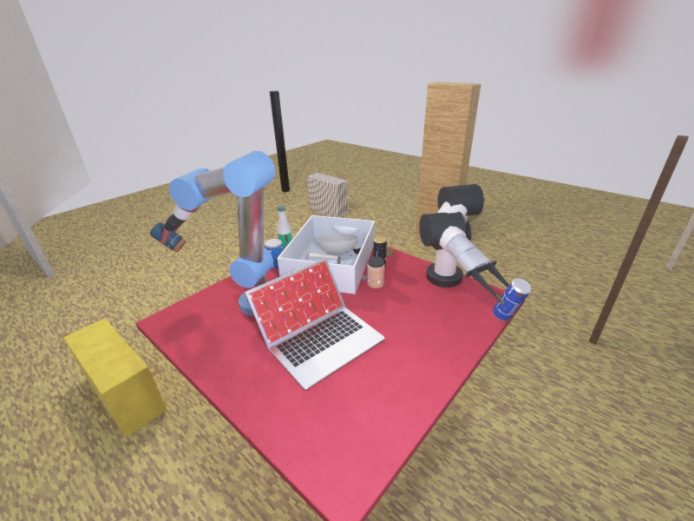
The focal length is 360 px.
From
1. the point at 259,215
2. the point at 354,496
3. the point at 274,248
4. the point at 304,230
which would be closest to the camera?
the point at 354,496

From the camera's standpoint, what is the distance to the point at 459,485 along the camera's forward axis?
5.420ft

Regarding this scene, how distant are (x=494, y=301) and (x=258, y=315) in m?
0.82

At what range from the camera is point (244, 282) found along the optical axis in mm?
1209

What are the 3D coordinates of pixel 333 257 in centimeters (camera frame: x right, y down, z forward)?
(-5.2, -1.2, 139.7)

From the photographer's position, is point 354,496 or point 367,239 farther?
point 367,239

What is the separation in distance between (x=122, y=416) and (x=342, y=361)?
1451mm

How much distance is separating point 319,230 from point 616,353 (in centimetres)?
206.9

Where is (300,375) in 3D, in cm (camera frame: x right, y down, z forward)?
(-13.1, 32.4, 102.2)

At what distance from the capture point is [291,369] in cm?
104.2

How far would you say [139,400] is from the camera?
1.88 m

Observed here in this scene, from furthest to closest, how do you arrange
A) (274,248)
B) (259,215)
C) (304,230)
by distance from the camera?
(304,230) → (274,248) → (259,215)

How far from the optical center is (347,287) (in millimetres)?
1360

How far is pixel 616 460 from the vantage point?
173.2 centimetres

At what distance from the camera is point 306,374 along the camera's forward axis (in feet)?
3.36

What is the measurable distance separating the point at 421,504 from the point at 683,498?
1.14m

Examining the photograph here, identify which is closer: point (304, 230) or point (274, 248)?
point (274, 248)

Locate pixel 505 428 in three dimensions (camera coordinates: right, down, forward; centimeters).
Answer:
(82.4, 87.3, 188.8)

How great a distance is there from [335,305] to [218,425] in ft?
3.91

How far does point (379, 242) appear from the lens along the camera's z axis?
1432 mm

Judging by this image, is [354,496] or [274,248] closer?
[354,496]

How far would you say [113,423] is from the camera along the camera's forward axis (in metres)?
1.97

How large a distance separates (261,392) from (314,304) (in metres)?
0.33
